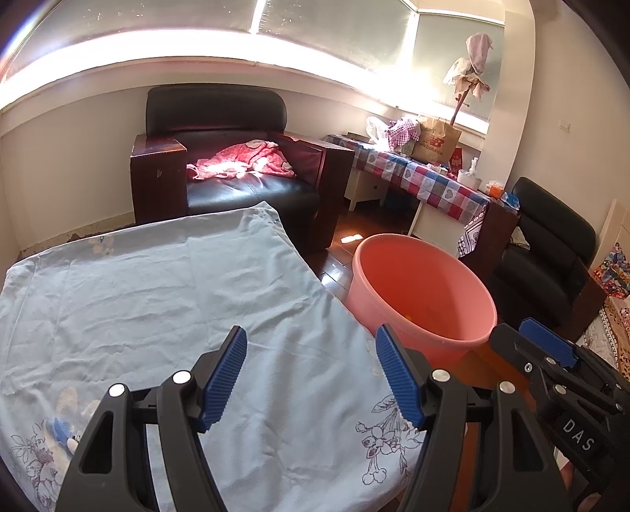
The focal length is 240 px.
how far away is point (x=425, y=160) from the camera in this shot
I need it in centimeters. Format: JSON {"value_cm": 153.1}
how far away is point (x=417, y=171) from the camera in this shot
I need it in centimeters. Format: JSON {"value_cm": 131.0}
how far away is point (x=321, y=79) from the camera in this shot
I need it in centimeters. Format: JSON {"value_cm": 130.4}
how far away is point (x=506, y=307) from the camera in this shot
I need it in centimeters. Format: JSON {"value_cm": 103.3}
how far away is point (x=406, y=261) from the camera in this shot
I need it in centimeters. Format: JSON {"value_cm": 39.5}
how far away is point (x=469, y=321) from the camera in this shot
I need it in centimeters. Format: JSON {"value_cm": 32.0}
